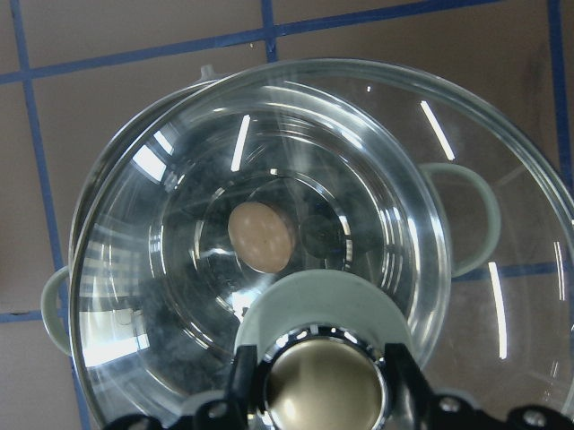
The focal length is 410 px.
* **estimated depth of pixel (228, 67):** 15.0 in
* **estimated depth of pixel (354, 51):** 14.4 in
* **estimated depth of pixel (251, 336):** 6.2 in
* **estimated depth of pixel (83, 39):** 15.5 in
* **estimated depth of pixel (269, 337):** 5.9 in
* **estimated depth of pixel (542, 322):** 14.5 in
